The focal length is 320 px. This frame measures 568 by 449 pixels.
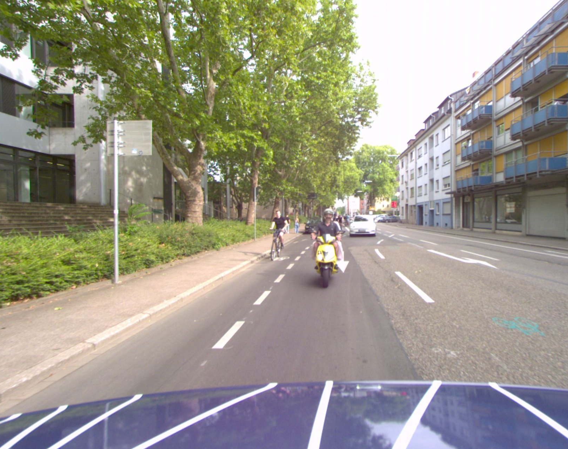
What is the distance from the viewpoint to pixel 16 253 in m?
6.91

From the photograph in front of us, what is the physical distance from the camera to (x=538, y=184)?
17.5 metres

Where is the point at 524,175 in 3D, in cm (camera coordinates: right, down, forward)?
(1425, -286, 1682)

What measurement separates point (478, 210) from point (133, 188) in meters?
27.3

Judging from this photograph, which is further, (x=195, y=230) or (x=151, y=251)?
(x=195, y=230)

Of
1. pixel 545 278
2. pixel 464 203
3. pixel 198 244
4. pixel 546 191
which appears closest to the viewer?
pixel 545 278

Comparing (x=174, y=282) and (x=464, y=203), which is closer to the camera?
(x=174, y=282)

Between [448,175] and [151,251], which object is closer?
[151,251]

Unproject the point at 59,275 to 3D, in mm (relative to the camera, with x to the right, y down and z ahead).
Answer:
(-3997, 926, 6518)

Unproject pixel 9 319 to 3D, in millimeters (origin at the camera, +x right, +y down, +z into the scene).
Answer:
(-4018, 1419, 5472)

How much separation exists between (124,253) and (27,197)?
17.6 m

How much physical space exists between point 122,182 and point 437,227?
101 feet

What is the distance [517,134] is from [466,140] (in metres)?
10.5

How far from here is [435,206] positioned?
122 ft

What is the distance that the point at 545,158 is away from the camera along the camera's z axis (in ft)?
48.9

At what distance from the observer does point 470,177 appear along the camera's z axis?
26957 mm

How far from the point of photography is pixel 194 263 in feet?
37.0

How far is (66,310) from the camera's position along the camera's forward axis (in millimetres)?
6060

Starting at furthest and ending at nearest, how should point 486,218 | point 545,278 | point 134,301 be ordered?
point 486,218 → point 545,278 → point 134,301

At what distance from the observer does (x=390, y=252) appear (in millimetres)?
13317

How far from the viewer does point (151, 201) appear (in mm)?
24081

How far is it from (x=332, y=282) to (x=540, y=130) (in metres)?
17.1

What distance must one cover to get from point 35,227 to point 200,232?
6.74m
